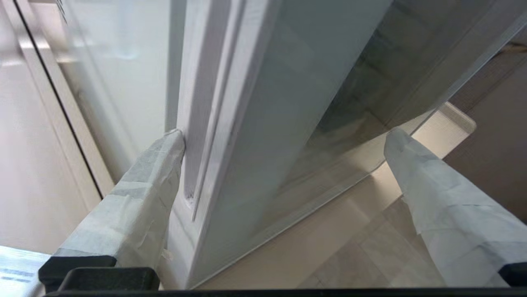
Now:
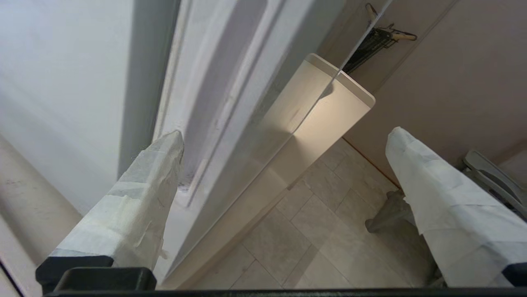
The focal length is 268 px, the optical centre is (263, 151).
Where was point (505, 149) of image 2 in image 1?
out of view
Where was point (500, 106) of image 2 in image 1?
out of view
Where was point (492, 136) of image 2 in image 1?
out of view
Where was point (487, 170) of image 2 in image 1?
out of view
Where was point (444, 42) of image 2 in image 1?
out of view
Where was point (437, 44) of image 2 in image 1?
out of view
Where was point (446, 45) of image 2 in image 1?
out of view
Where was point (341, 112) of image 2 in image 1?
[434, 138]
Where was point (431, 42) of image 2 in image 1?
out of view
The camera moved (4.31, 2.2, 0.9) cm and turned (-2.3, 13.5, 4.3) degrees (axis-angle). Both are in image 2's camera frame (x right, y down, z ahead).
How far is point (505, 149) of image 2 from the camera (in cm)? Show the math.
In image 1: out of view, so can't triangulate
Estimated depth ≈ 132.5 cm
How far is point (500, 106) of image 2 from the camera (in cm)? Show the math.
In image 1: out of view, so can't triangulate
Estimated depth ≈ 127.3 cm
